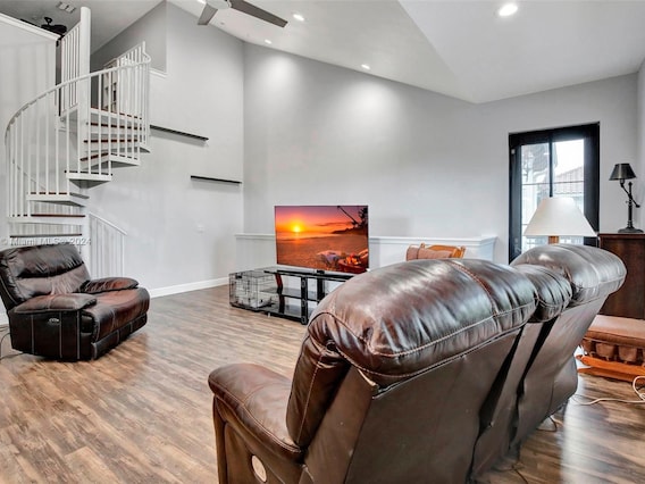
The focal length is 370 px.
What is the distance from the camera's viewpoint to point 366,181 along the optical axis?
601cm

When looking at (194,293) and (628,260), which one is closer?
(628,260)

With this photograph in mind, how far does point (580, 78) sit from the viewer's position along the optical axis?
165 inches

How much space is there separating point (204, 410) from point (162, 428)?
0.29 m

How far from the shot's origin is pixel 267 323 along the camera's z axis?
14.7 ft

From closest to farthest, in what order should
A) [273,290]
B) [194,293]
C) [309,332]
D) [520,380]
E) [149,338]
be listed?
[309,332]
[520,380]
[149,338]
[273,290]
[194,293]

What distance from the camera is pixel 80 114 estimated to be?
4255mm

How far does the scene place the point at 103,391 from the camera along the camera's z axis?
104 inches

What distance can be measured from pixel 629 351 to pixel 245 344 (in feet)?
10.5

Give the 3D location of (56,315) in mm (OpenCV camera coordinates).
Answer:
(-2346, 645, 3128)

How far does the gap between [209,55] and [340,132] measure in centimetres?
290

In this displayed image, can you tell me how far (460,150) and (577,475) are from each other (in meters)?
4.17

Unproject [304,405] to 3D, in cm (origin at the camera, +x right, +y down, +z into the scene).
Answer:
(-4, 40, 89)

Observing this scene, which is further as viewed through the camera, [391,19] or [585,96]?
[585,96]

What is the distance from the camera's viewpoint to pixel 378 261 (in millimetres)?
5194

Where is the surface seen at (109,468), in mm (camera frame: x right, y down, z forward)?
(-1071, 1138, 1796)

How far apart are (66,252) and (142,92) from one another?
2365 mm

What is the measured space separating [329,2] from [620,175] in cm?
333

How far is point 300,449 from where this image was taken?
3.21ft

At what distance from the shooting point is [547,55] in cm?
361

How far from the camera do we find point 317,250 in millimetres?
4680

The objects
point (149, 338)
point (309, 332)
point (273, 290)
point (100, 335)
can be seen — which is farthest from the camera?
point (273, 290)

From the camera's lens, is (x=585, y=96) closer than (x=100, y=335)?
No
